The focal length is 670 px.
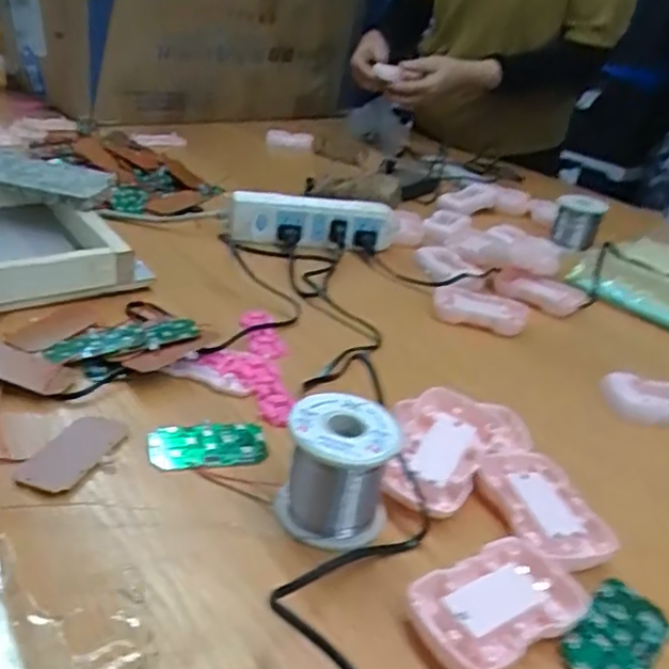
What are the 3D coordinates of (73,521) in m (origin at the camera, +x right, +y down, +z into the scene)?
(-0.144, 0.102, 0.364)

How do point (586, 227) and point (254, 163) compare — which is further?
point (254, 163)

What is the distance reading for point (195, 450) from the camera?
42.9 centimetres

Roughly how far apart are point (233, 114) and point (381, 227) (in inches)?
32.87

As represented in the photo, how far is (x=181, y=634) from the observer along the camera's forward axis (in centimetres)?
31.0

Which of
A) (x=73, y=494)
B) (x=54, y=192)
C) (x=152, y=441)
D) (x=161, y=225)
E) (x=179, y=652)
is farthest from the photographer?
(x=161, y=225)

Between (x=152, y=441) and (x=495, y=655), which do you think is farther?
(x=152, y=441)

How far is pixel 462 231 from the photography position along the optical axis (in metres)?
0.872

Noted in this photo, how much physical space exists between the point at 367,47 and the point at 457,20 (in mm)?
212

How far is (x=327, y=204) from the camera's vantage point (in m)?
0.783

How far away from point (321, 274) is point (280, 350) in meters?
0.180

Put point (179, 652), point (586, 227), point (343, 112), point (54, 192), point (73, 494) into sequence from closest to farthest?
point (179, 652) < point (73, 494) < point (54, 192) < point (586, 227) < point (343, 112)

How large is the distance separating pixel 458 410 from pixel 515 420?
0.198 feet

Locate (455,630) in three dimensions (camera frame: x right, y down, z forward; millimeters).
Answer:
(57, 141, 324)

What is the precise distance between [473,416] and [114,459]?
234 mm

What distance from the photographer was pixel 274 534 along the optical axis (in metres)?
0.380

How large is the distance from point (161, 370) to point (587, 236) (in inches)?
24.95

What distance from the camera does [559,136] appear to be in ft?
4.436

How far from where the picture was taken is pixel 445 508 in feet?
1.322

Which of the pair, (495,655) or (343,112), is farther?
(343,112)

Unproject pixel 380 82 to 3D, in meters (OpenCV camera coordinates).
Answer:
(0.089, -0.487, 1.281)

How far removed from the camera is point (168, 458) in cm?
42.1

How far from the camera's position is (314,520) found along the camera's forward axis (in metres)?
0.384
